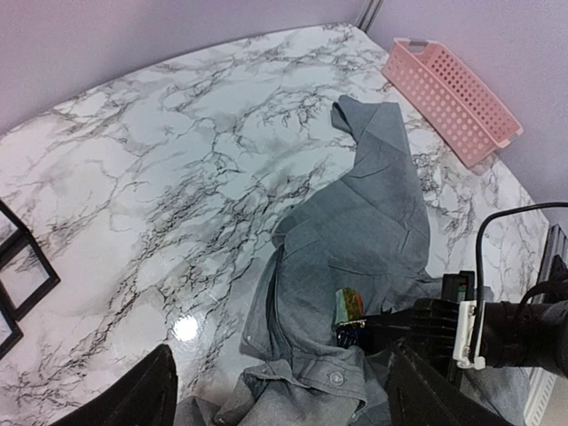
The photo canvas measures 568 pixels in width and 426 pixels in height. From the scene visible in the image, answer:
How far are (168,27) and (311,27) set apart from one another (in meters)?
0.351

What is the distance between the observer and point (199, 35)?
17.44 inches

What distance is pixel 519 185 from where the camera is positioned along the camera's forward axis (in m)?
0.529

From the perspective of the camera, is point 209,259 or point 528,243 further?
point 528,243

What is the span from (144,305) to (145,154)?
179 millimetres

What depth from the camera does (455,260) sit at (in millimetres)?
379

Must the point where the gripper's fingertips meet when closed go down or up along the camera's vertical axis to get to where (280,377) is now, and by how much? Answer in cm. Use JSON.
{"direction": "down", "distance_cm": 7.2}

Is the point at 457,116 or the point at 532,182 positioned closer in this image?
the point at 457,116

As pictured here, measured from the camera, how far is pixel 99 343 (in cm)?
22.8

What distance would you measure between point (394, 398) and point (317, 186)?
30.8cm

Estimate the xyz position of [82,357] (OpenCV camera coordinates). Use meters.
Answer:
(-0.186, 0.139, 0.216)

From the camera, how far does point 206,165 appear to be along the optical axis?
1.153 feet

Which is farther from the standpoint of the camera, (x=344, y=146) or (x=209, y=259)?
(x=344, y=146)

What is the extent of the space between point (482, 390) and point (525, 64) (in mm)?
632

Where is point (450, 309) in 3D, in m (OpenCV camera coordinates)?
(0.100, 0.060, 0.153)

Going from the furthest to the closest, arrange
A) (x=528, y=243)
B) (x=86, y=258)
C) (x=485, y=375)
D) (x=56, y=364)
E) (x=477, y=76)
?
(x=477, y=76)
(x=528, y=243)
(x=485, y=375)
(x=86, y=258)
(x=56, y=364)

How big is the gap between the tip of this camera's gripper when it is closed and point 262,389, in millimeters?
139

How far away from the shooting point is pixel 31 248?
0.245 metres

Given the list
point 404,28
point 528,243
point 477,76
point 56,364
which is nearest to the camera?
point 56,364

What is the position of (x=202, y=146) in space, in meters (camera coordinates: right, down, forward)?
(-0.098, -0.076, 0.364)

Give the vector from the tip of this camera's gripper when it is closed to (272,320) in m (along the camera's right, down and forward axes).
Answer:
(-0.008, 0.045, 0.157)

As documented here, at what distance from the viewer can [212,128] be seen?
15.06 inches

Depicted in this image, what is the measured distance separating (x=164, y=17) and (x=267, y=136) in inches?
9.70

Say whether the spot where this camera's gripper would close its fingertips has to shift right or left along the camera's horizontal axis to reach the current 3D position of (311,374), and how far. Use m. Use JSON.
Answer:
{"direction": "right", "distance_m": 0.023}

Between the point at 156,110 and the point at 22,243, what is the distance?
24.3 cm

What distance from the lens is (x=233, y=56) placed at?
0.473 meters

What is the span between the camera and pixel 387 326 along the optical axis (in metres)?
0.238
